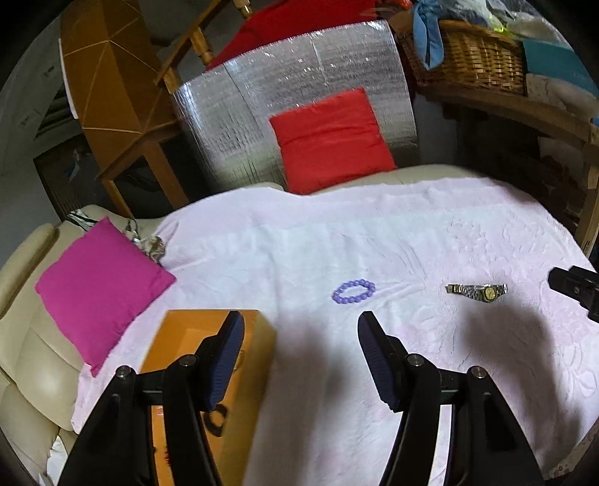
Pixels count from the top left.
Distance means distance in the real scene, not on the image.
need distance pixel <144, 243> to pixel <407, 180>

Best guess: 84.0 cm.

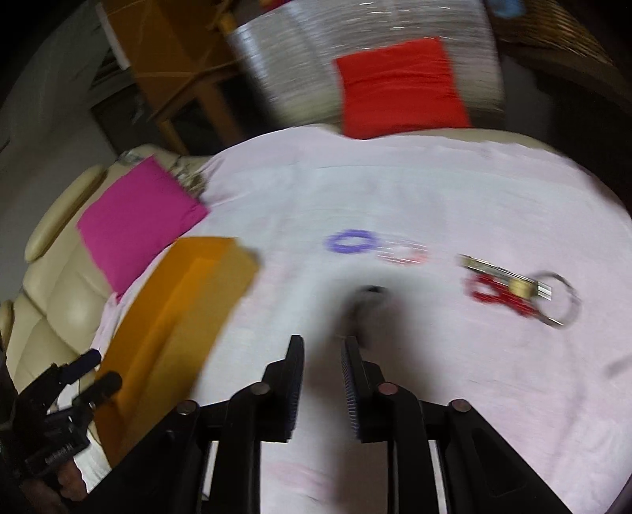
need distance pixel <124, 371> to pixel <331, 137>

Best guess: 72.4 cm.

